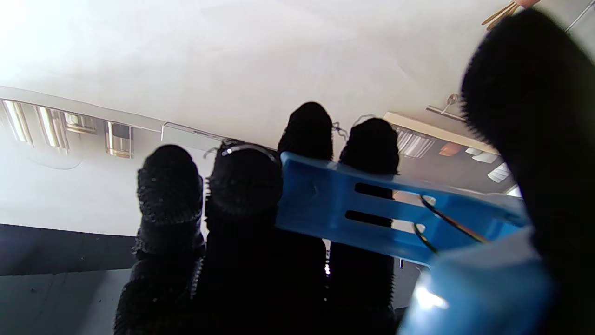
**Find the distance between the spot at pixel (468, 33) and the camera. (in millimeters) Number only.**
579

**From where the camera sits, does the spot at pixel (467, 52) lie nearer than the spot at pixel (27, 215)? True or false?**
true

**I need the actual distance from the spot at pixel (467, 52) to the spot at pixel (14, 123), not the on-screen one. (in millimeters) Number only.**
1110

